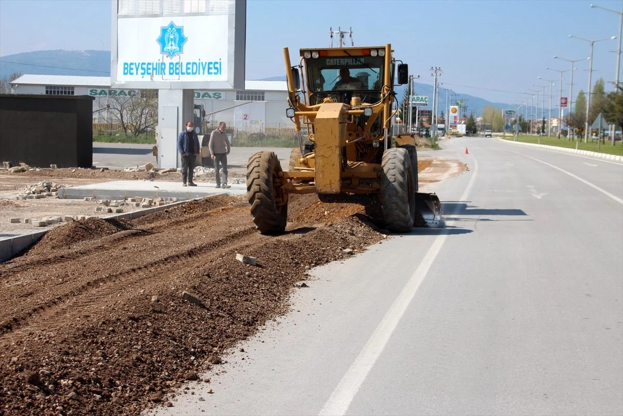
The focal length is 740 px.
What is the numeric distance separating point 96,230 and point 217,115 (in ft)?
217

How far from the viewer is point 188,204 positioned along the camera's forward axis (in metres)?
15.8

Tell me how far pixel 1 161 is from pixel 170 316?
72.5 ft

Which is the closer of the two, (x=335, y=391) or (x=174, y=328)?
(x=335, y=391)

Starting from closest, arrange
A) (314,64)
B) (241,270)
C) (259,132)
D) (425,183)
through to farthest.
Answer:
(241,270) < (314,64) < (425,183) < (259,132)

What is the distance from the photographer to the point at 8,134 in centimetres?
2617

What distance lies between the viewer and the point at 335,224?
12.4m

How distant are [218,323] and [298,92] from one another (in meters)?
7.63

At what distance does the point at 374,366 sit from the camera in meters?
5.80

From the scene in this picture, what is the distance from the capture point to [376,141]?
13570 mm

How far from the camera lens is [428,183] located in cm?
2414

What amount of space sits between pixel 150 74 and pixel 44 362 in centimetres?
2234

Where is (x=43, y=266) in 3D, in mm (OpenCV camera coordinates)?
(-3246, 708, 8938)

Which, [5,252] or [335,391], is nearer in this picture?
[335,391]

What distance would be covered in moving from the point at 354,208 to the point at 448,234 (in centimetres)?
230

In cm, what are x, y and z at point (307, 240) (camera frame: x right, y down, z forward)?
(-7, 48, 1101)

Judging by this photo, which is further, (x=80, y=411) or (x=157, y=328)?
(x=157, y=328)

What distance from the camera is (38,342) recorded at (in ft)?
17.8

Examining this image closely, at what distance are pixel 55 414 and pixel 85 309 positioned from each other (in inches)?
84.6

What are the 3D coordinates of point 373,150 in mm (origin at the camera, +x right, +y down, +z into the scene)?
(1152, -1084, 13805)

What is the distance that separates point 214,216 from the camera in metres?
14.9

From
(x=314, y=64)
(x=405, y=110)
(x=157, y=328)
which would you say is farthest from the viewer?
(x=405, y=110)

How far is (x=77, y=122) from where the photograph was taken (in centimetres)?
2567
